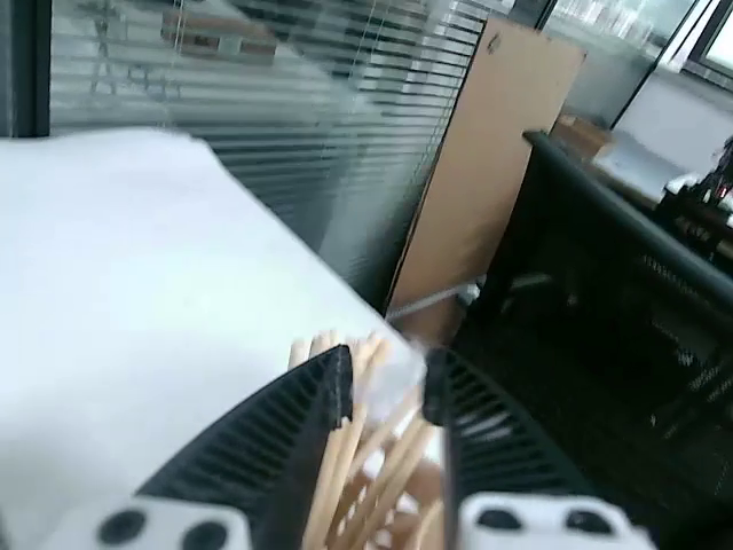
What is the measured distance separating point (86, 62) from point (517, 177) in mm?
1090

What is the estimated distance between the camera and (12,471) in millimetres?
316

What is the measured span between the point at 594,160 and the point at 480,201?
0.465 metres

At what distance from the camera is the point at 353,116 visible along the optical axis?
944 millimetres

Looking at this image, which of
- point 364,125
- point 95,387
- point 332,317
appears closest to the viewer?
point 95,387

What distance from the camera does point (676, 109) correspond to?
1.890 metres

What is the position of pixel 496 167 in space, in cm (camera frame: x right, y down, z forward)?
(29.8, -26.9, 129.5)

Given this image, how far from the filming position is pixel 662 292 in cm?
49.1

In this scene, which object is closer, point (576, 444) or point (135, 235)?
point (135, 235)

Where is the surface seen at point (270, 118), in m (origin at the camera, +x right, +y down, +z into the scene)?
(-0.169, -0.248, 0.817)

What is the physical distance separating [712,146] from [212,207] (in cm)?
190.5

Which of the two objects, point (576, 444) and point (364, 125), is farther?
point (364, 125)

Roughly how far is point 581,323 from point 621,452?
18.3 cm

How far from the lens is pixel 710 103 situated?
1.816 m

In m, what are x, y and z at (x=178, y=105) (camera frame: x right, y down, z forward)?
(-0.266, -0.226, 0.692)

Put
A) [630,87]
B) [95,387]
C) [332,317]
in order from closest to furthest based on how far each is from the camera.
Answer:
[95,387], [332,317], [630,87]

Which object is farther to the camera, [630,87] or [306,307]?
[630,87]

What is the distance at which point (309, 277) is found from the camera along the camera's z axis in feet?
1.810

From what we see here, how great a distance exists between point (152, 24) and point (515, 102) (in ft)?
2.793

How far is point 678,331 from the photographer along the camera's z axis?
50.9cm

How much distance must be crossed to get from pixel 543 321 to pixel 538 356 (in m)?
0.056

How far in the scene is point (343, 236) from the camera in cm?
114.0

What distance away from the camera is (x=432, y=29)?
3.107 feet
